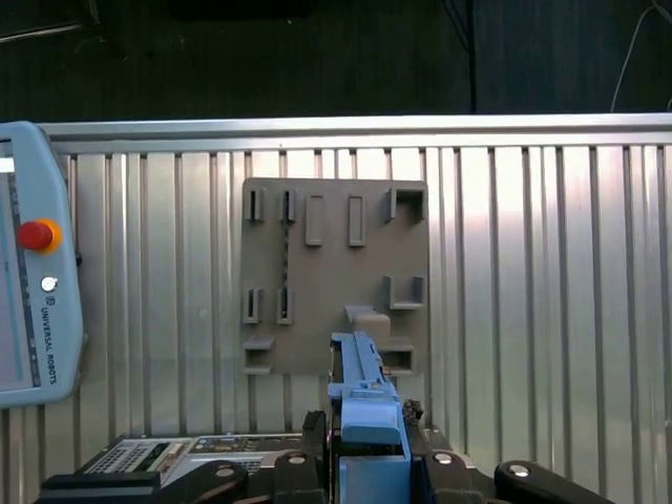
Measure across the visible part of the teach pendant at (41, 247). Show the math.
True size ≈ 28.6 cm
Edge pixels: (41, 403), (42, 129)
Size in pixels = √((42 - 41)² + (403 - 129)²) = 274 px
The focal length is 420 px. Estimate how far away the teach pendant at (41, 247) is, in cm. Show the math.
Depth = focal length × true size / size in pixels = 420 × 28.6 / 274 = 43.8 cm
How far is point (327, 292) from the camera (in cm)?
46.1
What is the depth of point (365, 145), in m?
0.47
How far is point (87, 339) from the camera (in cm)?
46.3
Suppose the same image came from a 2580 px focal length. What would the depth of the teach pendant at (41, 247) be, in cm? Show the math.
Depth = focal length × true size / size in pixels = 2580 × 28.6 / 274 = 269.3 cm
